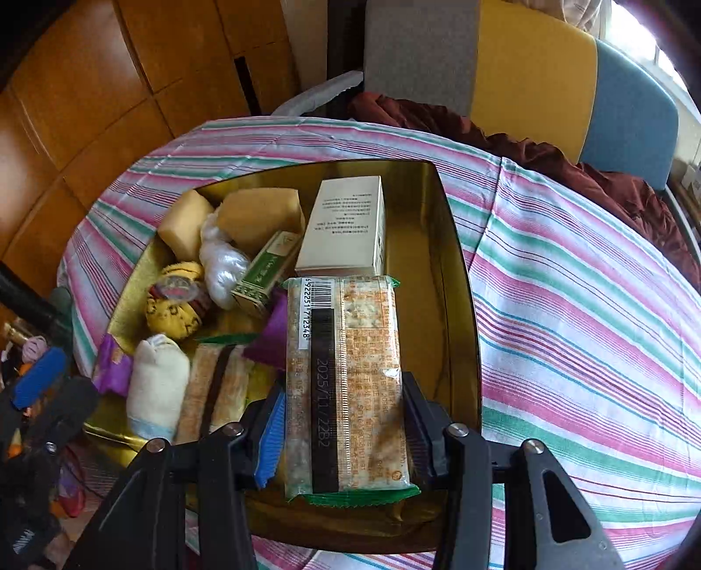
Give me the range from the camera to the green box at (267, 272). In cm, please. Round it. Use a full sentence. The green box at (267, 272) has a depth from the camera of 19cm.
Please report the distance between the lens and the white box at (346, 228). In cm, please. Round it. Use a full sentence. From the viewpoint of this photo, the white box at (346, 228) is 18cm away.
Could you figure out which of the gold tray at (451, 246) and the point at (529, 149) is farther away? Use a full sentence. Of the gold tray at (451, 246) and the point at (529, 149), the more remote from the camera is the point at (529, 149).
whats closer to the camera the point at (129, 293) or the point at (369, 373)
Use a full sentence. In the depth comparison of the point at (129, 293) and the point at (369, 373), the closer one is the point at (369, 373).
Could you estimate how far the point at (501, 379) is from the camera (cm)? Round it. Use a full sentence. Relative to the camera, the point at (501, 379) sits at a depth of 17cm.
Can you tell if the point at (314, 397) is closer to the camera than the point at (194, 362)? yes
